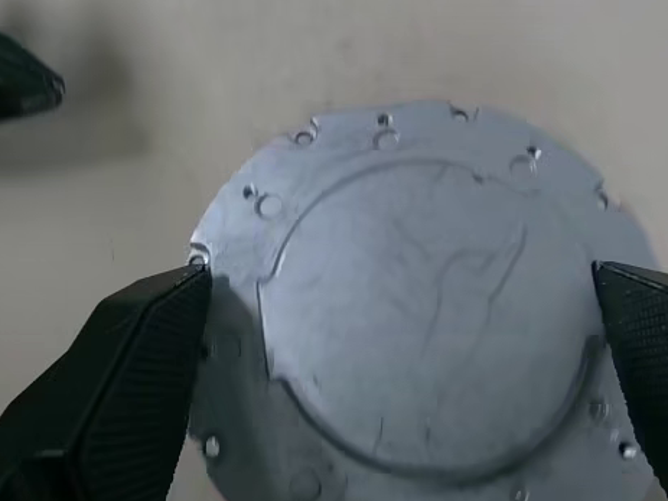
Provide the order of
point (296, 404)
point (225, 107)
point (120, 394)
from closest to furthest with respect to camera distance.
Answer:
point (120, 394) < point (296, 404) < point (225, 107)

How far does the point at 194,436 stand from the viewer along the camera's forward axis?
0.308ft

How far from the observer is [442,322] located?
95 millimetres

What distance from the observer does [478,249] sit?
100 mm

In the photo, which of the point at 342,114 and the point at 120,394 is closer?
the point at 120,394

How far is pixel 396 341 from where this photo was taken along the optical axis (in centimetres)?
9.4

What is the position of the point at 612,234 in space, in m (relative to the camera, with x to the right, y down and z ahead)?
(0.051, -0.003, 0.104)

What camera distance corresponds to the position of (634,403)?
8.5cm

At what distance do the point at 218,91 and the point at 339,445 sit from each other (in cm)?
12.7

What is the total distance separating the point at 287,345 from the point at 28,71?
0.119 metres

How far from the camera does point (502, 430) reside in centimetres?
9.0

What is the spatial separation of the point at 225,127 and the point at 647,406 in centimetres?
13.4

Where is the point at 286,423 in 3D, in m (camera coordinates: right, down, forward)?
(-0.007, 0.027, 0.091)

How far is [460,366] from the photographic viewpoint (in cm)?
9.2

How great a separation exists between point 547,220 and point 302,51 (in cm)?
11.5

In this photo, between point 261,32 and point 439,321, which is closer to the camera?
point 439,321

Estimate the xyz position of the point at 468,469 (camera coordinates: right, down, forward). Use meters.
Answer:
(0.020, 0.033, 0.088)

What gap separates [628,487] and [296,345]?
0.056 m

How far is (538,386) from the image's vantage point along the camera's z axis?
0.301ft

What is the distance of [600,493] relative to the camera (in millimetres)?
89

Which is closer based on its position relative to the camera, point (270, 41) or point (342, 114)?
point (342, 114)

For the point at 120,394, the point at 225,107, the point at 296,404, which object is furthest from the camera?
the point at 225,107
